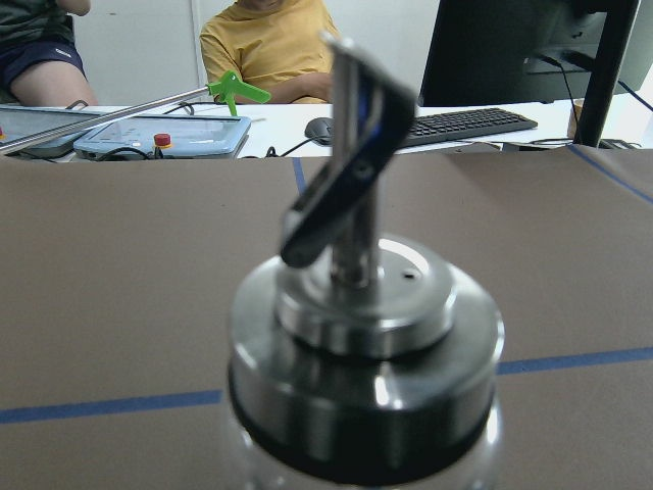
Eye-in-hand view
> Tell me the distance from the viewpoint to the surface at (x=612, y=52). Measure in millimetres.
710 millimetres
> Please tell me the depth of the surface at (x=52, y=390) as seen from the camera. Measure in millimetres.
277 millimetres
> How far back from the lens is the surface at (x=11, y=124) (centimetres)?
96.0 centimetres
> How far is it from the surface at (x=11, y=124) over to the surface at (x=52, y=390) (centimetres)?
89.9 centimetres
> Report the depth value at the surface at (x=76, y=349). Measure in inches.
12.1 inches
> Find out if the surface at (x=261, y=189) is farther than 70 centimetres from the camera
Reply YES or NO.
NO
